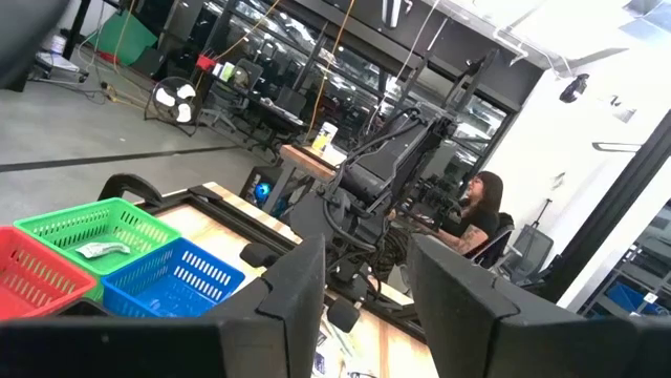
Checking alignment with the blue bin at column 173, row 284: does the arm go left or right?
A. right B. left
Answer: B. left
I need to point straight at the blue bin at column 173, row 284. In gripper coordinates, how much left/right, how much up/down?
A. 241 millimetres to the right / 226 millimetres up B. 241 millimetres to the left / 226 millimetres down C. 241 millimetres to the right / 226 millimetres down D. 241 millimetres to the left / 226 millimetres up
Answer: B. 241 millimetres to the left / 226 millimetres down
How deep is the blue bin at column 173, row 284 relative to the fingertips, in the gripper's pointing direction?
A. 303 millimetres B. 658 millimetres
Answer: A. 303 millimetres
